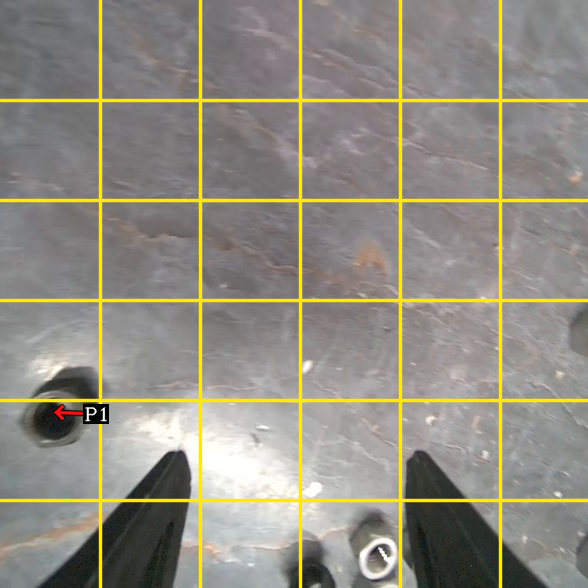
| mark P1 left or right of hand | Left. |
